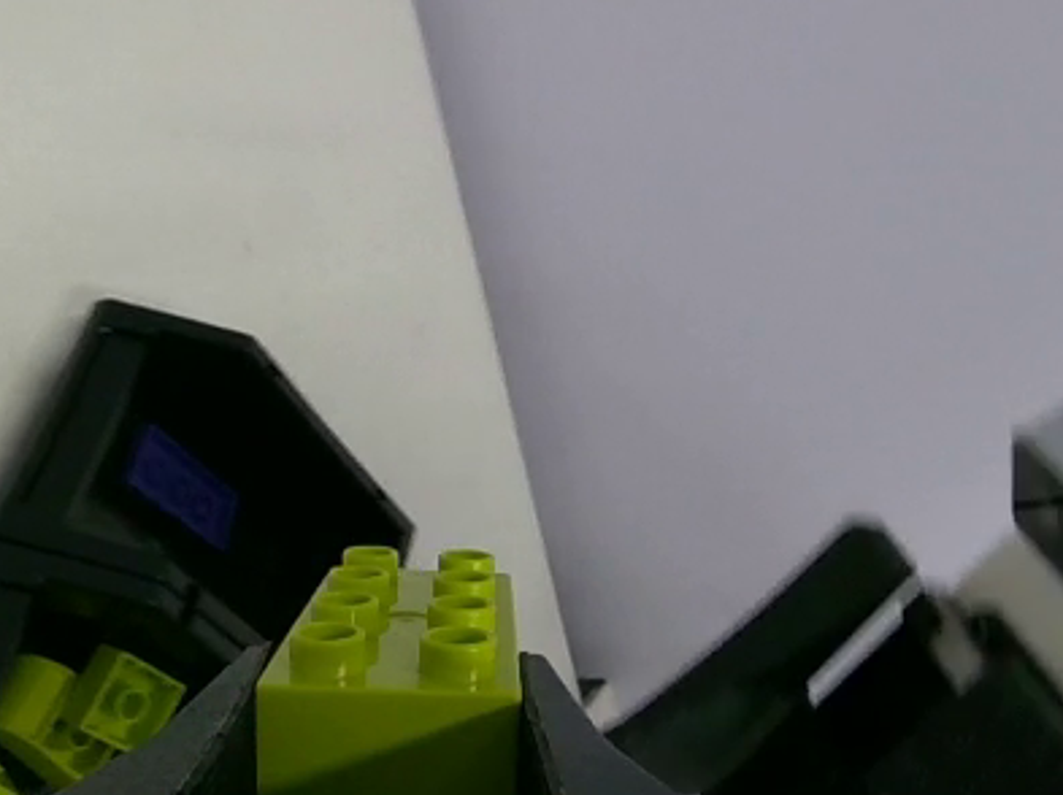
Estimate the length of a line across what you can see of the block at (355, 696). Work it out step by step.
True span ≈ 3.0 cm
Opposite edges: (258, 696), (517, 696)
Apparent span = 517 − 258 = 259 px
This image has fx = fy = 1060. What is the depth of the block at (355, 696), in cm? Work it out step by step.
Depth = focal length × true span / apparent span = 1060 × 3.0 / 259 = 12.3 cm
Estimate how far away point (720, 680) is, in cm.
26.7
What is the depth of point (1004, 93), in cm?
66.9
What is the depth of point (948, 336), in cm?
72.7
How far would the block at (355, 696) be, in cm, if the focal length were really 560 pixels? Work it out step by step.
Depth = focal length × true span / apparent span = 560 × 3.0 / 259 = 6.5 cm
